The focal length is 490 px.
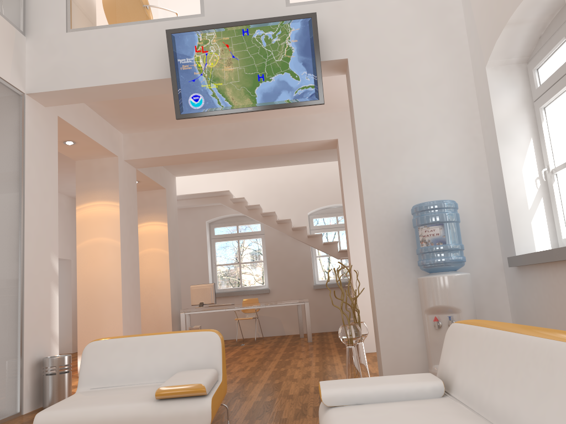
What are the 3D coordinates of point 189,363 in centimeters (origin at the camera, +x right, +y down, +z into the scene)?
(-60, 97, 313)

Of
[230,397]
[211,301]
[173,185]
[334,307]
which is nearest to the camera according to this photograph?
[230,397]

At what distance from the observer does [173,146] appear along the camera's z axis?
719 cm

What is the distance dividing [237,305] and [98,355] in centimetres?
542

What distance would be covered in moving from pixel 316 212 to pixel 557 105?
735 cm

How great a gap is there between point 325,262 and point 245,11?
28.7 feet

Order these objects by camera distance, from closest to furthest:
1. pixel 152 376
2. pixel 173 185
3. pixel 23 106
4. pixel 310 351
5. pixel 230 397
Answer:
1. pixel 152 376
2. pixel 230 397
3. pixel 23 106
4. pixel 310 351
5. pixel 173 185

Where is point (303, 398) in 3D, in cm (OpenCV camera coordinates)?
(17, 153, 402)

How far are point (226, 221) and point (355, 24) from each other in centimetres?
725

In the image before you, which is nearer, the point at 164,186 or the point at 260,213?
the point at 164,186

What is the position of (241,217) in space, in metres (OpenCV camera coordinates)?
(-0.95, 0.12, 11.33)

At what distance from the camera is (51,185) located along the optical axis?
201 inches

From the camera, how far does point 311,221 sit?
11.2 metres

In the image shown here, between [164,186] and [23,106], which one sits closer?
[23,106]

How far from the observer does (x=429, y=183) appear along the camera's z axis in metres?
4.37

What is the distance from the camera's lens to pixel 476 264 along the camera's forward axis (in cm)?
423

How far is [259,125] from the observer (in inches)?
281

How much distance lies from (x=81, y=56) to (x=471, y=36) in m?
3.71

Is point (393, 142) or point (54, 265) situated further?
point (54, 265)

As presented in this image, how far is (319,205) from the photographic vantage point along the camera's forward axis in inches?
429

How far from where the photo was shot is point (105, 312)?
666 cm

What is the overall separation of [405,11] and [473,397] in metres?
3.85

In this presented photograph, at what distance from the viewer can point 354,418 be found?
73.2 inches
